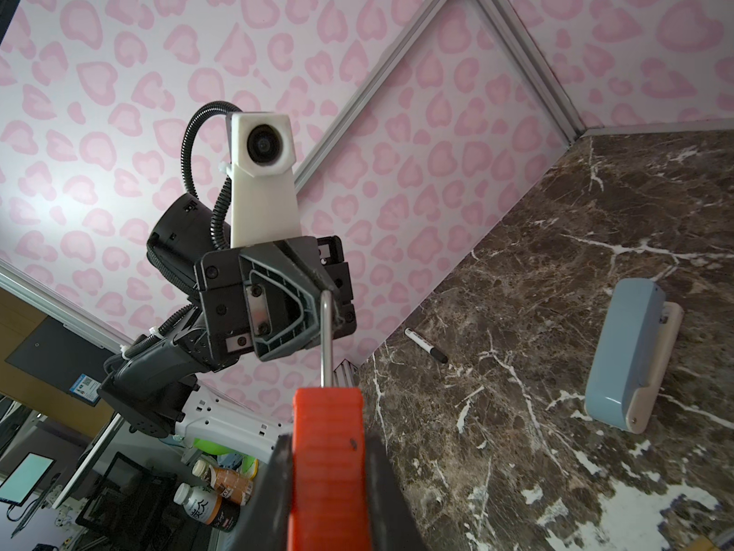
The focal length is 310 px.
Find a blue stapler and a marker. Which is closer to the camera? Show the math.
Blue stapler: at (641, 326), depth: about 31.7 cm
Marker: at (411, 334), depth: about 66.9 cm
Comparison: 31.7 < 66.9
Closer to the camera: blue stapler
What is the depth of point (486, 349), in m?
0.52
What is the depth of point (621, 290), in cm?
34.7
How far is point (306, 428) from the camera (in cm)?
8.5
